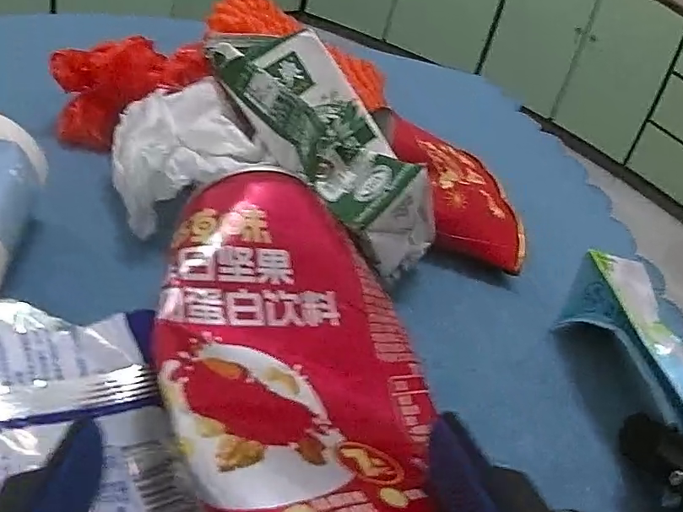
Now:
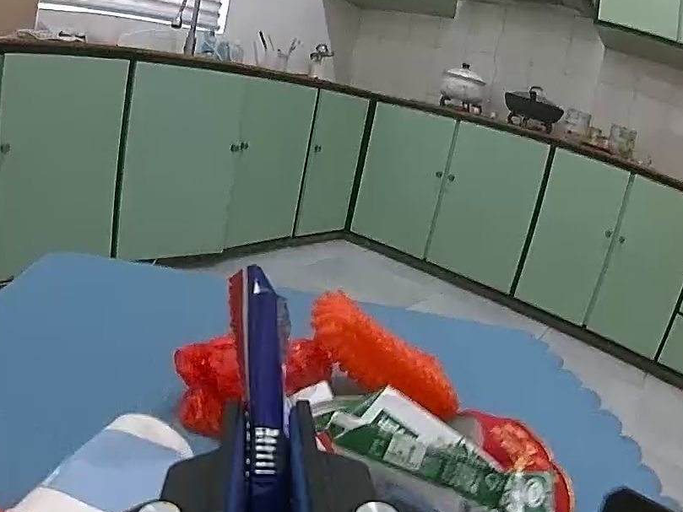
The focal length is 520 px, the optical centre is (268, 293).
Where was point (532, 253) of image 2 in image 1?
[497, 41]
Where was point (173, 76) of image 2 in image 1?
out of view
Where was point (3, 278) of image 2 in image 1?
out of view
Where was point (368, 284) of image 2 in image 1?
hidden
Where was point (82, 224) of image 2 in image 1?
hidden
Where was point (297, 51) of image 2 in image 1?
out of view
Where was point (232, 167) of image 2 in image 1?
out of view
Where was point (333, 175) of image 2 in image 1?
out of view
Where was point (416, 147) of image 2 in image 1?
out of view
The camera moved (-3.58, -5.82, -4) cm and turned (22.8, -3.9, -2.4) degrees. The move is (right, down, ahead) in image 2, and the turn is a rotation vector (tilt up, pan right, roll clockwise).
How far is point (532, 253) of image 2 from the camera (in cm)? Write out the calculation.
Match in image 1: (497, 41)
Lens distortion: too large to triangulate
Estimated depth: about 199.9 cm
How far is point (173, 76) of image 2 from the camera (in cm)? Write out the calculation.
Match in image 1: out of view, so can't triangulate
Estimated depth: about 157.7 cm
